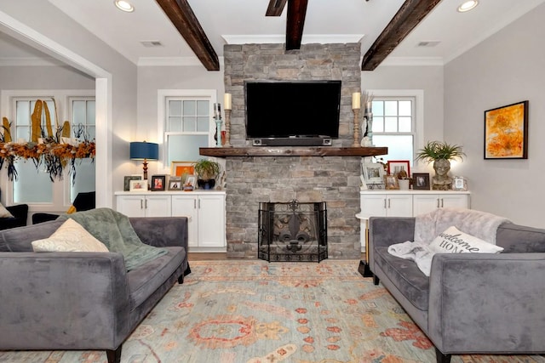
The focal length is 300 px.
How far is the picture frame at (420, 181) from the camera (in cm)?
422.3
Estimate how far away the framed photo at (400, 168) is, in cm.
442.2
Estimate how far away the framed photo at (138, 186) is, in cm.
410.5
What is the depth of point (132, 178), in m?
4.14
